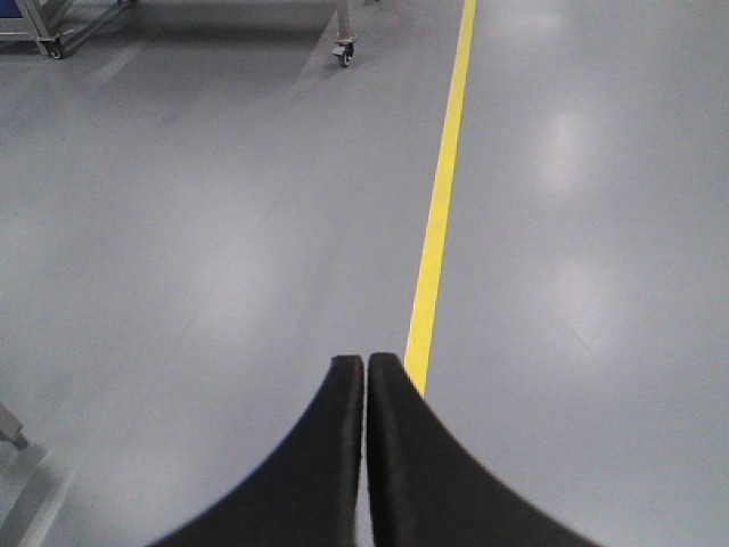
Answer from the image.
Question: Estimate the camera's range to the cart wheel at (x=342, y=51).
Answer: Around 2.30 m.

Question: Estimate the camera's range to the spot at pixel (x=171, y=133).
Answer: Around 2.09 m.

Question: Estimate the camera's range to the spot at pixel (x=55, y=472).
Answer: Around 0.98 m.

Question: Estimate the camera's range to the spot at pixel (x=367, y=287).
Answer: Around 1.47 m.

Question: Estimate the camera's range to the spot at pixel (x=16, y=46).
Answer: Around 2.82 m.

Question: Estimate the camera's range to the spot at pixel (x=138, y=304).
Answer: Around 1.50 m.

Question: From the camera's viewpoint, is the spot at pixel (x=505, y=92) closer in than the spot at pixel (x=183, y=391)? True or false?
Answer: False.

